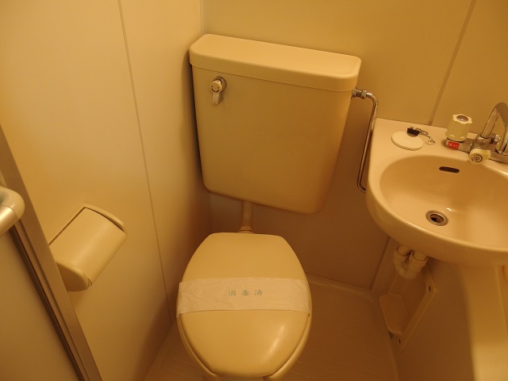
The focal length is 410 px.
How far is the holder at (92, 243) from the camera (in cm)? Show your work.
Endpoints: (120, 220), (67, 290)
Actual size ~ 17.6 cm
Apparent size = sqrt((120 - 67)**2 + (290 - 220)**2) = 88 px
Depth = focal length * actual size / apparent size = 410 * 17.6 / 88 = 82.0 cm
